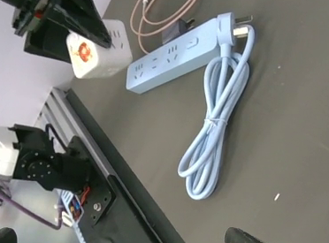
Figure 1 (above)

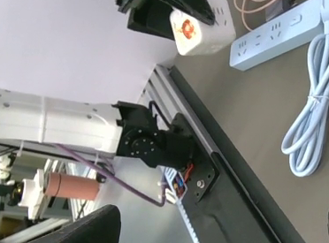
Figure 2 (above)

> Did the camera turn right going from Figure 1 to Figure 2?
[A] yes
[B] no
B
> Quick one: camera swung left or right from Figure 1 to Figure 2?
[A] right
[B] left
B
